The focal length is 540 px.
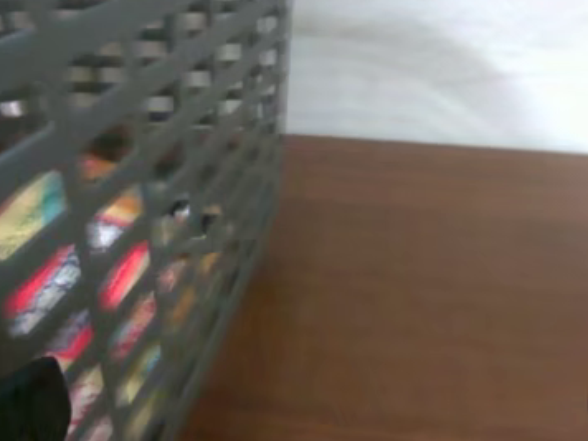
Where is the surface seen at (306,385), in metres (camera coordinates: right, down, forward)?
(0.008, 0.097, 0.320)

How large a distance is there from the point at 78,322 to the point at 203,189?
104 millimetres

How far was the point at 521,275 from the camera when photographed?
0.397 m

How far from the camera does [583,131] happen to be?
572 millimetres

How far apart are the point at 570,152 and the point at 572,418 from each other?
374mm

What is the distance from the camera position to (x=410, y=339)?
34.8 cm

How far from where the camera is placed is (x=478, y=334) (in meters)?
0.347

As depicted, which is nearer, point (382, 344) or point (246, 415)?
point (246, 415)

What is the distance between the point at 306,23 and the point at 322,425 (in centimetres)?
43.7

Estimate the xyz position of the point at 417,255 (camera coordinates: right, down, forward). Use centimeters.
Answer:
(9.9, 2.8, 42.6)

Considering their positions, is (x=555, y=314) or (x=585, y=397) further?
(x=555, y=314)

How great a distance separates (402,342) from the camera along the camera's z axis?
1.133 feet

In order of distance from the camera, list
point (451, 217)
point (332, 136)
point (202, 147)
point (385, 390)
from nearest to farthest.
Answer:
point (202, 147) < point (385, 390) < point (451, 217) < point (332, 136)

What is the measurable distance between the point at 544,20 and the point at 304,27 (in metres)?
0.254

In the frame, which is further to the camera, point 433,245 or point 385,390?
point 433,245

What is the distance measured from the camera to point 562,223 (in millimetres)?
455

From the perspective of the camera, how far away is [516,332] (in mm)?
347

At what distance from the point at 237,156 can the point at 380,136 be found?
36.7 cm

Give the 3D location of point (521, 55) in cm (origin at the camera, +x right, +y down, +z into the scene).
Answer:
(24.3, -17.6, 54.7)

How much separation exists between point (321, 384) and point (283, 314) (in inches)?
2.61

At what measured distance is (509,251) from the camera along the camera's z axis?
1.387 ft

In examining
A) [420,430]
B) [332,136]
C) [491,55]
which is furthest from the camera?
[332,136]

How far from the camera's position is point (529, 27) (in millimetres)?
531
